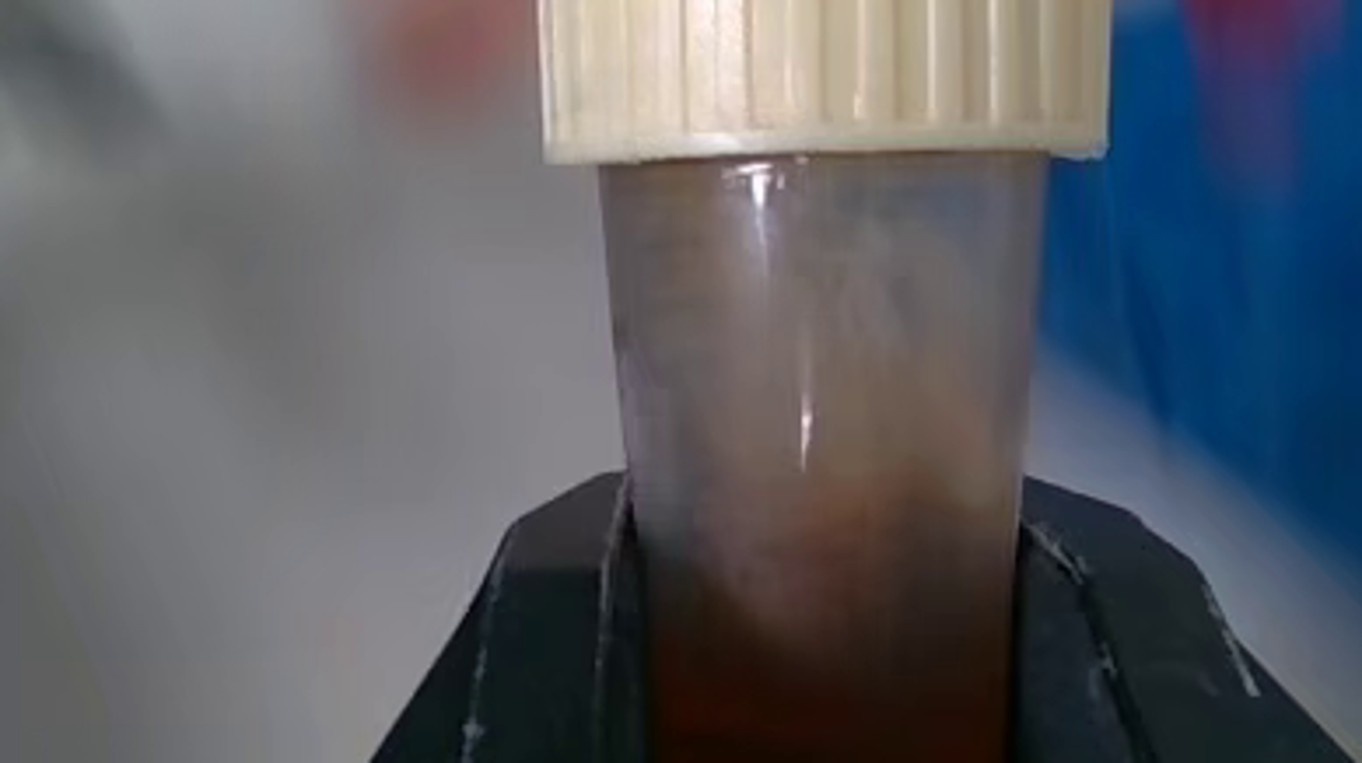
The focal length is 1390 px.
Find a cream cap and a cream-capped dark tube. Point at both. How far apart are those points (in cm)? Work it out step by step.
Cream cap: at (800, 33), depth ≈ 7.0 cm
Cream-capped dark tube: at (845, 96), depth ≈ 7.1 cm
Gap in the image plane ≈ 0.4 cm
Depth gap = 7.1 − 7.0 = 0.1 cm
Distance = √(gap in the image plane² + depth gap²) = √(0.4² + 0.1²) = 0.4 cm
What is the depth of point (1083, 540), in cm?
8.1
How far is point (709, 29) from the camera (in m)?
0.071
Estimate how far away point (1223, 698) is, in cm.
6.8
